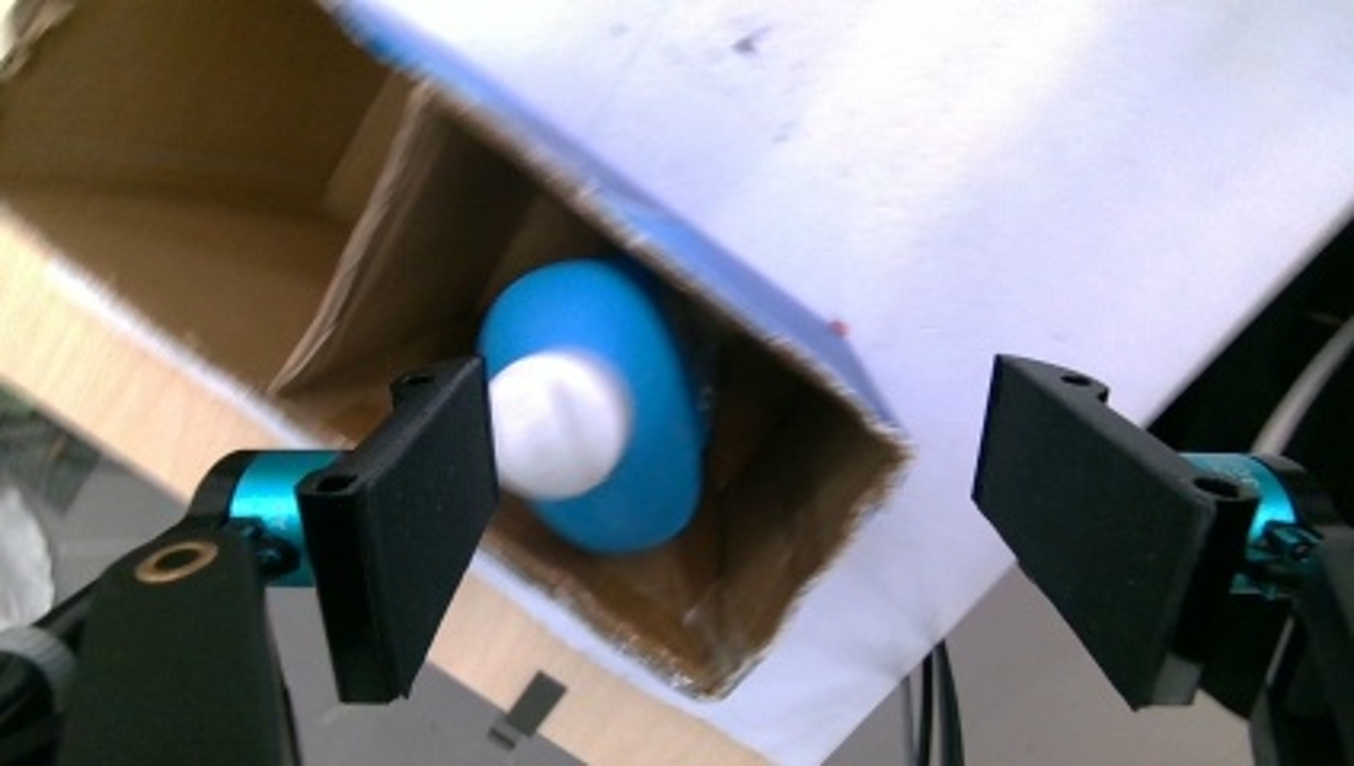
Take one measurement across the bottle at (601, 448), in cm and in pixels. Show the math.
True span ≈ 8.2 cm
Edge pixels: (575, 260), (616, 550)
Span in the image = √((616 − 575)² + (550 − 260)²) = 293 px
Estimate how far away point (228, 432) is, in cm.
40.4
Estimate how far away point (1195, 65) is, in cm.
29.3
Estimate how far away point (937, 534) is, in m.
0.35
